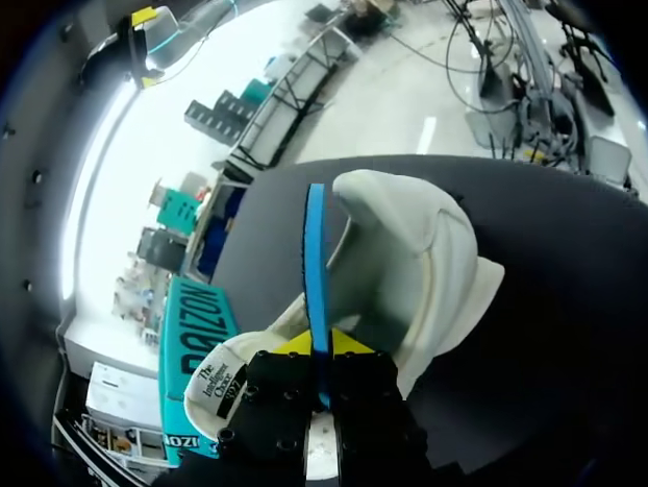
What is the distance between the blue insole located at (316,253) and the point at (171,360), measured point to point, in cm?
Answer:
31.6 cm
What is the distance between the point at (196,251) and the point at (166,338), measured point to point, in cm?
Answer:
240.0 cm
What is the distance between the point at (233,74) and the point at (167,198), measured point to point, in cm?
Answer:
188.8 cm
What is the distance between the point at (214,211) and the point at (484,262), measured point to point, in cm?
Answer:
282.1 cm
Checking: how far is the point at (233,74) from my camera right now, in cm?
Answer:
216.6 cm
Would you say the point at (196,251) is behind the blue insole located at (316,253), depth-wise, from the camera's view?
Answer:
Yes
